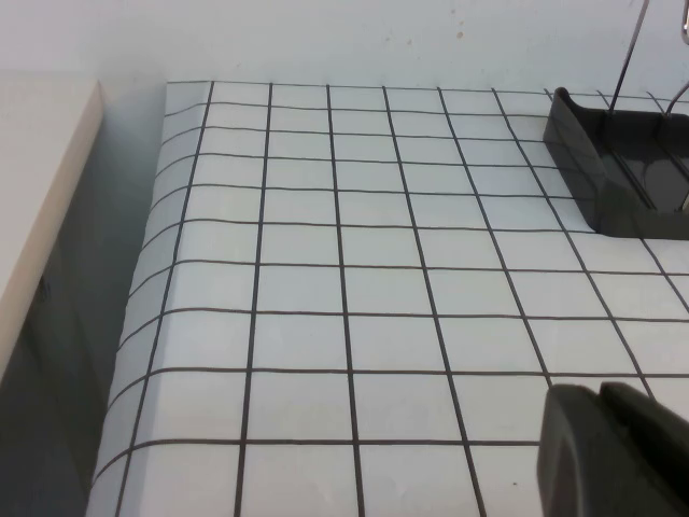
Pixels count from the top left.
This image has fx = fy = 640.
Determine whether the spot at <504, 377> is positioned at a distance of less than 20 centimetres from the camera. no
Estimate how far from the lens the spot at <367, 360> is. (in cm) about 39.1 centimetres
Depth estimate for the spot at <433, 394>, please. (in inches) about 14.8 inches
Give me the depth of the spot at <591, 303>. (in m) about 0.448 metres
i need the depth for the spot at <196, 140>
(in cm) about 57.0 centimetres
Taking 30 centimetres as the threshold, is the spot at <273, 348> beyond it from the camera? yes
